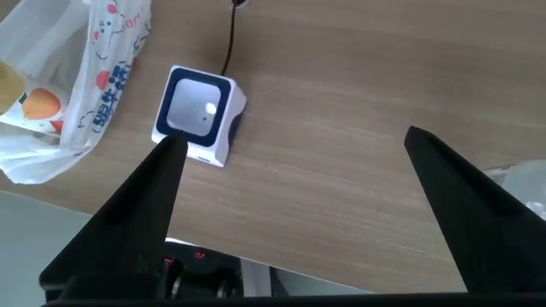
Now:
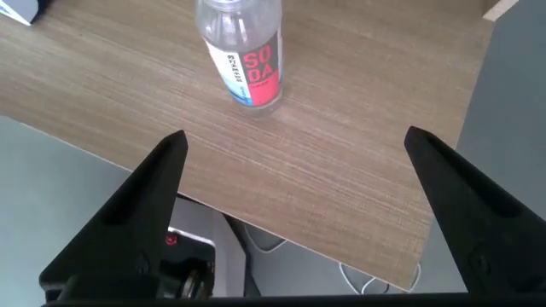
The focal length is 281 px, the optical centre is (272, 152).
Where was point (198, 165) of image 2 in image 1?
[408, 270]
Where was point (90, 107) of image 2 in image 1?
[293, 233]
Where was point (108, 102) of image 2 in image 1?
[309, 226]
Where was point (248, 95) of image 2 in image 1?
hidden
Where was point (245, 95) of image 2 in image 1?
hidden
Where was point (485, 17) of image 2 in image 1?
out of view
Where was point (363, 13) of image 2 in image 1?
[514, 101]
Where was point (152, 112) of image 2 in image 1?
[352, 229]
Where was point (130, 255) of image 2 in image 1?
on the gripper
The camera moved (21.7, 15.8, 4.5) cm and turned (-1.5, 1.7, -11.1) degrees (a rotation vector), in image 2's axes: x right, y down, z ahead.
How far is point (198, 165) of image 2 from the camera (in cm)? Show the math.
Match in image 1: (408, 270)
Lens distortion: small
With the camera's turn undone = (408, 270) rotated by (1.5, -1.7, 11.1) degrees = (373, 283)
Disparity in x = 373 - 198 = 175 px
Pixels from centre = 373 - 272 = 101 px
Depth = (focal length * move right - pixels from centre * move ahead) / disparity = (281 * 21.7 - 101 * 4.5) / 175 = (6097.7 - 454.5) / 175 = 5643.2 / 175 = 32.2 cm
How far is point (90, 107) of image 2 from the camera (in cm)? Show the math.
Match in image 1: (293, 233)
Lens distortion: small
With the camera's turn undone = (293, 233) rotated by (1.5, -1.7, 11.1) degrees = (269, 227)
Disparity in x = 269 - 90 = 179 px
Pixels from centre = 269 - 272 = -3 px
Depth = (focal length * move right - pixels from centre * move ahead) / disparity = (281 * 21.7 - (-3) * 4.5) / 179 = (6097.7 - (-13.5)) / 179 = 6111.2 / 179 = 34.1 cm
